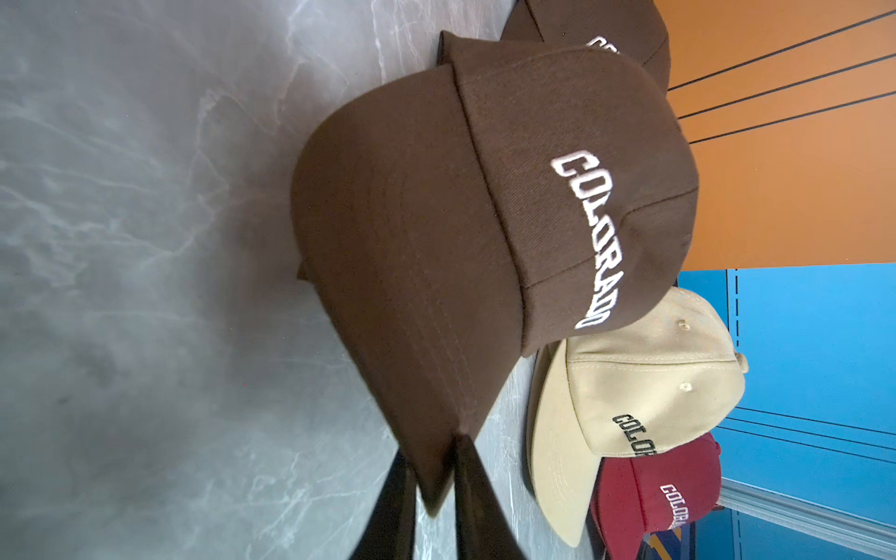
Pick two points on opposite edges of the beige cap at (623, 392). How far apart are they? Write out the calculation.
Real size ≈ 20.6 cm
Endpoints: (530, 472), (716, 313)
Size in pixels = √((716 - 530)² + (472 - 313)²) = 245 px
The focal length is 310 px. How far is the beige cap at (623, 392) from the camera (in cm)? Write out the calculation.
Depth = focal length × real size / size in pixels = 310 × 20.6 / 245 = 26.1 cm
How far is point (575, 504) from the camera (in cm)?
27.5
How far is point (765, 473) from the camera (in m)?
0.693
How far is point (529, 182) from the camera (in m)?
0.126
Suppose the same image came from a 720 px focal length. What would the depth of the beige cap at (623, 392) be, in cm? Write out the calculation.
Depth = focal length × real size / size in pixels = 720 × 20.6 / 245 = 60.5 cm
